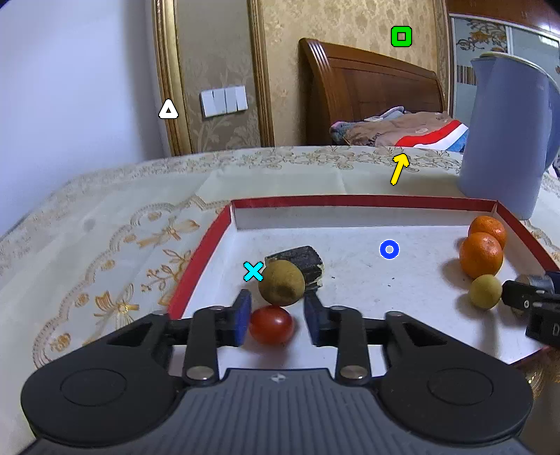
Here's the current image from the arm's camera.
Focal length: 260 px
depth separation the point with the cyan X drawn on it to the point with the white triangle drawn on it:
19.0 inches
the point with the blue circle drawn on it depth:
9.2 inches
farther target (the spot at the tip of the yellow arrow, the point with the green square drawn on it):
The point with the green square drawn on it
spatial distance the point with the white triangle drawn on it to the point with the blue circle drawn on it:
30.3 inches
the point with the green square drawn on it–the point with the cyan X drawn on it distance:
84.4 inches
